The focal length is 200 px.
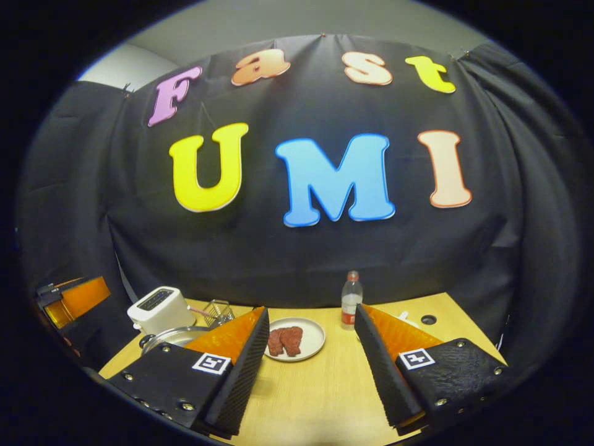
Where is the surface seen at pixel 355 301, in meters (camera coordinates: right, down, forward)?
(0.163, 0.252, 0.499)

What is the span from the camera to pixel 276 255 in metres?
0.647

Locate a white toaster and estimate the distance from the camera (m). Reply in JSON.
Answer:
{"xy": [160, 306], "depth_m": 0.410}

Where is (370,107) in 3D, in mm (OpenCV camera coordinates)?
(232, -426, 504)

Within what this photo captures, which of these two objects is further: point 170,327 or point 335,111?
point 335,111

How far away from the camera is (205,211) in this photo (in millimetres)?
634

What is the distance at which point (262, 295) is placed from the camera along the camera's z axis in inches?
27.13

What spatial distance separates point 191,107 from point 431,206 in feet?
3.141

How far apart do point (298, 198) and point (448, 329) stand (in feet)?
2.162

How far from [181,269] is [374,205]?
2.537 ft

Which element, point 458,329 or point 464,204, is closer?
point 458,329

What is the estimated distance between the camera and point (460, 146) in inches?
18.43

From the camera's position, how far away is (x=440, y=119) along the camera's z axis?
0.468 meters

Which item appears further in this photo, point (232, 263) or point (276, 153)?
point (232, 263)

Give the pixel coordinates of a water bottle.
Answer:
[350,300]

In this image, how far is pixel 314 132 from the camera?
545 mm

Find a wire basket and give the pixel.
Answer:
[216,310]

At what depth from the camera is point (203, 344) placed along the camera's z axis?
8.0 cm

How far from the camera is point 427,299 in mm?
554

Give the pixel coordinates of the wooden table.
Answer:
(318,390)

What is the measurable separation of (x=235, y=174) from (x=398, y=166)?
1.678 feet
